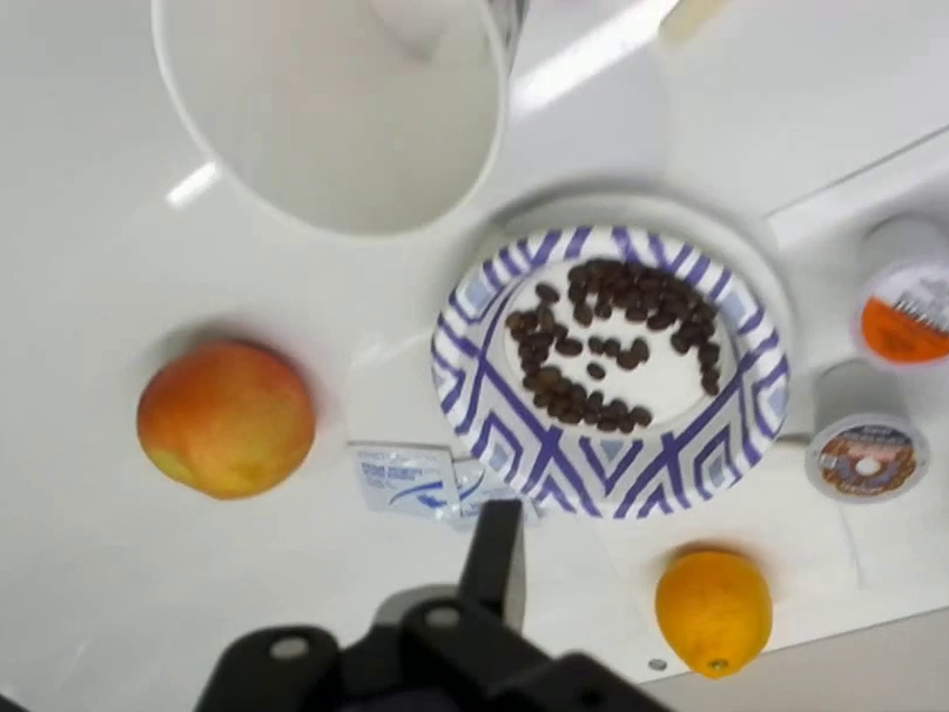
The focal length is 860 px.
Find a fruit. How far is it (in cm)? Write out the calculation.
Location: (222, 409)
Edges: (195, 489), (259, 348)
Size in pixels = sqrt((259 - 195)^2 + (489 - 348)^2) = 155 px
Actual size: about 7.1 cm
Distance = focal length * actual size / size in pixels = 860 * 7.1 / 155 = 39.4 cm
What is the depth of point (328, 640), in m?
0.11
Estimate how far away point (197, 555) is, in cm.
54.1
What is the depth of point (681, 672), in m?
0.56
